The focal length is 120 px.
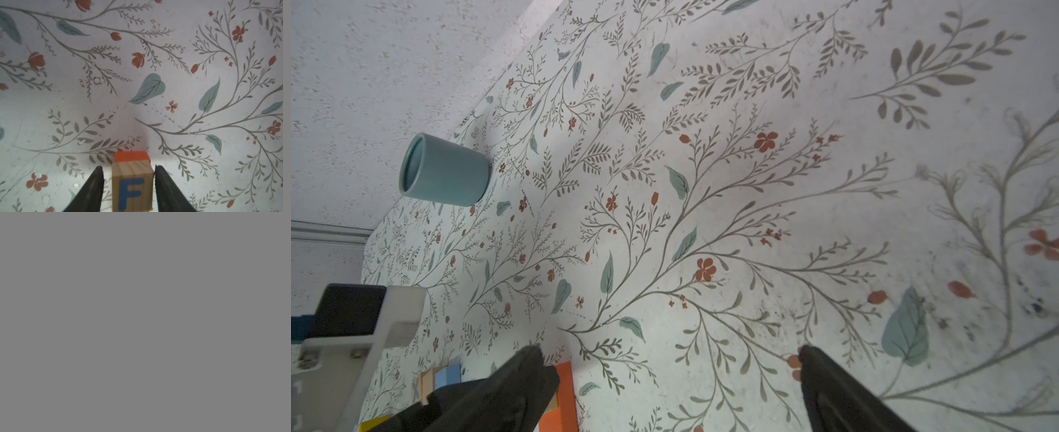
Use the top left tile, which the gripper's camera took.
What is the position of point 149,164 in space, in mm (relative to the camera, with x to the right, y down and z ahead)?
(6, 42, 92)

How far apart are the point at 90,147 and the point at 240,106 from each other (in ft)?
0.500

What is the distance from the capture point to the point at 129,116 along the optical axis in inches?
4.14

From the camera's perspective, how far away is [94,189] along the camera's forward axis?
0.068 meters

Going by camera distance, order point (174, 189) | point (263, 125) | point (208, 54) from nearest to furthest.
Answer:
1. point (174, 189)
2. point (208, 54)
3. point (263, 125)

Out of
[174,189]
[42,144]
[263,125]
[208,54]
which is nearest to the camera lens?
[174,189]

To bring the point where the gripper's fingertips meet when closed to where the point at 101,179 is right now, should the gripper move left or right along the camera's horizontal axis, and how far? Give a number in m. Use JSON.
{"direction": "left", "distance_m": 0.020}

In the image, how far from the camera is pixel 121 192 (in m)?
0.081

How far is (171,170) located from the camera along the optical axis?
0.407 ft

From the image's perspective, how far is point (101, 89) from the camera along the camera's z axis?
0.315ft

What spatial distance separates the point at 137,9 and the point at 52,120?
10.8cm

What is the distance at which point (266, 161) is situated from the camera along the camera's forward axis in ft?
0.498

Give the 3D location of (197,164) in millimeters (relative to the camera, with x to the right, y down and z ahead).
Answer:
(58, 57, 130)

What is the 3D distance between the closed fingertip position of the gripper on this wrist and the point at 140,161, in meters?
0.012

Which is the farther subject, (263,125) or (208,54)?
(263,125)

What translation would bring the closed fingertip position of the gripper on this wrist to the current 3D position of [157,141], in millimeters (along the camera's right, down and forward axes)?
(24, -18, 22)

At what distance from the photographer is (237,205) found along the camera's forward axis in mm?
153

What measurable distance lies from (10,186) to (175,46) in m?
0.179

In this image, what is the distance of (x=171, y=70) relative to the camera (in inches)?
4.26

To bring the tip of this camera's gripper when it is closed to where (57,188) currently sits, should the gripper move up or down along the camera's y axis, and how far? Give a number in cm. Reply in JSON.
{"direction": "down", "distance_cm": 1.9}

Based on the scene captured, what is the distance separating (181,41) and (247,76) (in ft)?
0.254

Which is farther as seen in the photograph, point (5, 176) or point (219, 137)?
point (219, 137)

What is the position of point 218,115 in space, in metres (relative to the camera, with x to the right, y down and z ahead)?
(0.077, 0.008, 0.127)

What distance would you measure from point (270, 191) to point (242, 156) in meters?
0.066

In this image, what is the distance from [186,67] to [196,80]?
0.015 m

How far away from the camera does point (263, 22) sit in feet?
0.401
